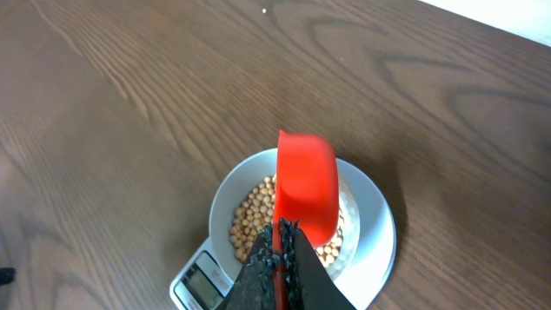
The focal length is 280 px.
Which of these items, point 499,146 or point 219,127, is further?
point 219,127

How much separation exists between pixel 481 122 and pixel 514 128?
0.028m

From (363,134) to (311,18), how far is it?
0.627ft

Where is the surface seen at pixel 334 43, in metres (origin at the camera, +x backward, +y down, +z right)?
(-0.370, -0.146, 0.077)

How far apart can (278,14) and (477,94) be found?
0.913ft

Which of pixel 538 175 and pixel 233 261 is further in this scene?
pixel 538 175

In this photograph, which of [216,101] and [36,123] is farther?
[36,123]

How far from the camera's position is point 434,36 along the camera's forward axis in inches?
13.38

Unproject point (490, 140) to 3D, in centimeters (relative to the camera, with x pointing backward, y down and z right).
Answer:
(-28.4, -1.5, 21.7)

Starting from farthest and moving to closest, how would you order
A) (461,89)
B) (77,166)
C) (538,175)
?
1. (77,166)
2. (461,89)
3. (538,175)

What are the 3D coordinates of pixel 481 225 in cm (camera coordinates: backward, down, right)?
(-26.0, 6.5, 19.1)

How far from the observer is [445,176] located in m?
0.282

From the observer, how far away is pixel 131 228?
341 millimetres

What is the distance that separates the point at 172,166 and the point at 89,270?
157mm

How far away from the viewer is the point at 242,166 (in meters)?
0.243

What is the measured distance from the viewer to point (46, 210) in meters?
0.381

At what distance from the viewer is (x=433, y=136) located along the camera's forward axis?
29.9cm

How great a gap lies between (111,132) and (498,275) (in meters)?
0.479

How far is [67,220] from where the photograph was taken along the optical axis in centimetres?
36.7

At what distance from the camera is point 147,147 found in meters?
0.379

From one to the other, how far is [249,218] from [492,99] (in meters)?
0.282

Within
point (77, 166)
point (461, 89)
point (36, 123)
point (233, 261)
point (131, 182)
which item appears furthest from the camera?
point (36, 123)

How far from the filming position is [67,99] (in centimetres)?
45.1
